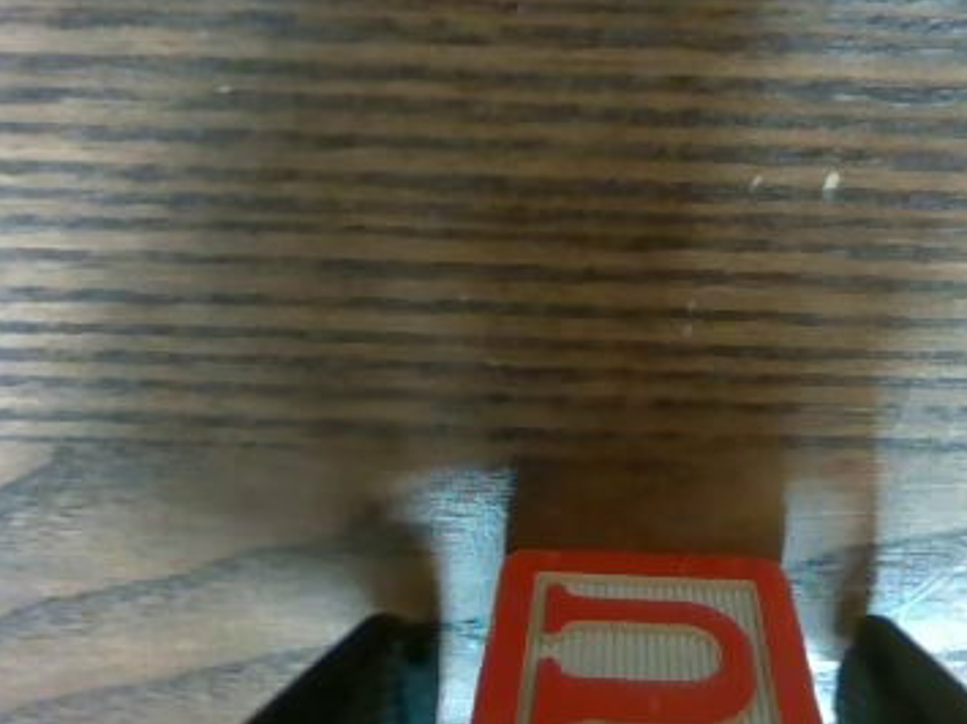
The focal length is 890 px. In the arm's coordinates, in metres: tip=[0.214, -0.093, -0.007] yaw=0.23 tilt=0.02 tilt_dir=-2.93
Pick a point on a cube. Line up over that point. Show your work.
Cube: at (644, 717)
Spot straight below the gripper: (601, 634)
Offset right in the image: about 0.005 m
Offset up in the image: about 0.011 m (measured parallel to the ground, though from here the point appears below the landing spot)
Image right, in the arm's axes = (cos(yaw), sin(yaw)) = (cos(0.23), sin(0.23)) = (0.974, 0.228)
Image up, in the arm's axes = (-sin(yaw), cos(yaw)) = (-0.228, 0.974)
Move = offset right * image right + offset up * image up = 0.005 * (0.974, 0.228) + 0.011 * (-0.228, 0.974) = (0.002, 0.012) m
Goal = tip + move = (0.214, -0.093) + (0.002, 0.012) = (0.216, -0.081) m
Distance to move = sqrt(0.002^2 + 0.012^2) = 0.012 m
Lined up before moving (within 0.02 m)? 0.012 < 0.02, so yes
